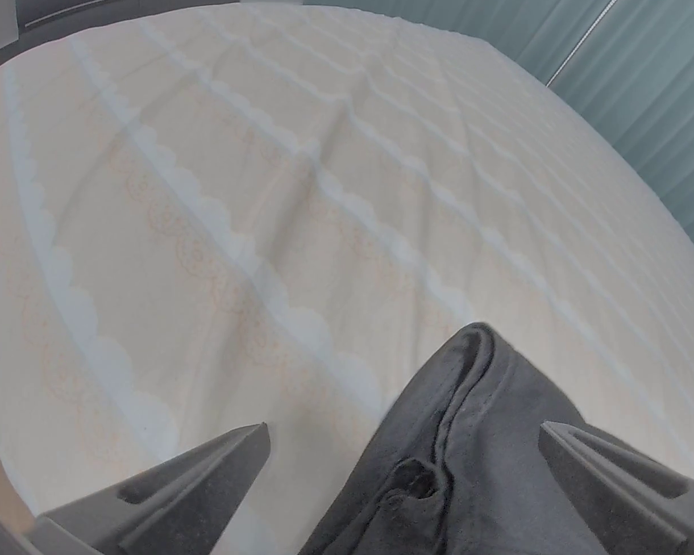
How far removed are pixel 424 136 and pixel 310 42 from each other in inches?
8.61

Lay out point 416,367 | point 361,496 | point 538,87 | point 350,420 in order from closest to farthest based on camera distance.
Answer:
point 361,496, point 350,420, point 416,367, point 538,87

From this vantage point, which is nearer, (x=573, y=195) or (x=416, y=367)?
(x=416, y=367)

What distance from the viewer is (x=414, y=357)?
0.140 meters

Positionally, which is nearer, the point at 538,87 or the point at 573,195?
the point at 573,195

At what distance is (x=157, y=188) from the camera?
0.148 m

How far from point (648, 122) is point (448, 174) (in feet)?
5.016

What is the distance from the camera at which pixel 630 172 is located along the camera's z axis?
0.644 m

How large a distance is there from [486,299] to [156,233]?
0.624ft

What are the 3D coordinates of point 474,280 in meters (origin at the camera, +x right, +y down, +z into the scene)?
(0.083, 0.002, 0.179)

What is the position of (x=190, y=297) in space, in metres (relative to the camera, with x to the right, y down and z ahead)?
(-0.069, 0.008, 0.125)

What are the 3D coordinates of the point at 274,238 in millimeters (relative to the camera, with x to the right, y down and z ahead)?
(-37, -20, 152)

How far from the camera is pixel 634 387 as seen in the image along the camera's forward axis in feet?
0.562

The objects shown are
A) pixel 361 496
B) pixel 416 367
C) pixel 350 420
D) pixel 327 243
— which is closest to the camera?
pixel 361 496

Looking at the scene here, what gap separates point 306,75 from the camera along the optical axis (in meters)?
0.264

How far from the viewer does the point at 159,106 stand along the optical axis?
183mm

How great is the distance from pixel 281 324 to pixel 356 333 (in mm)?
35

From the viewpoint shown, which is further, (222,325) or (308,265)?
(308,265)

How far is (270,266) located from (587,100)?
1.659 meters

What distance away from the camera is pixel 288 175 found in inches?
6.95

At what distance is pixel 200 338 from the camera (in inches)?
4.63

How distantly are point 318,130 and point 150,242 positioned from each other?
14.0 cm

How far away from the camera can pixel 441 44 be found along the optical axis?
551mm
